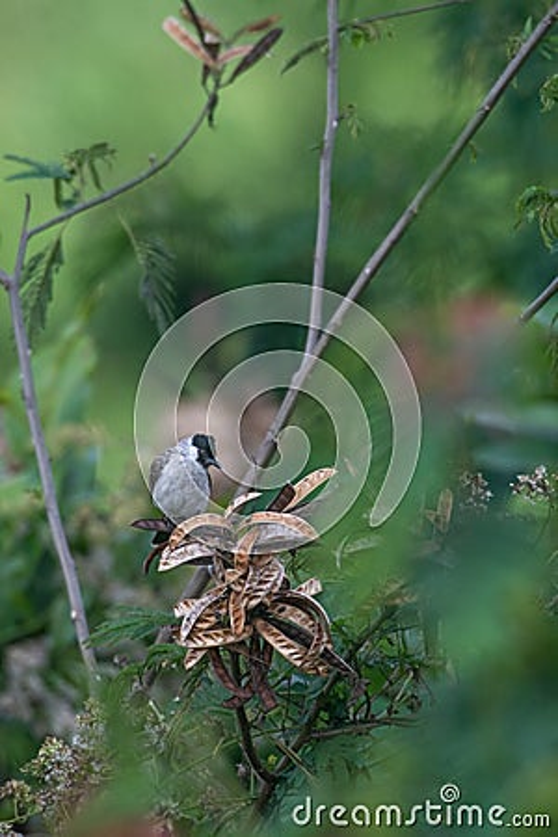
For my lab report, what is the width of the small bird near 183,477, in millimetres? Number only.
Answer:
61
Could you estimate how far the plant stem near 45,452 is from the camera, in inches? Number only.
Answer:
102.9
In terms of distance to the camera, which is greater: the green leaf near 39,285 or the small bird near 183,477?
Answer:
green leaf
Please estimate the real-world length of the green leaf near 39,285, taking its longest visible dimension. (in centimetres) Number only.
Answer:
12.1
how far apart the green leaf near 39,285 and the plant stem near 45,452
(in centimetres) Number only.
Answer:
20.0
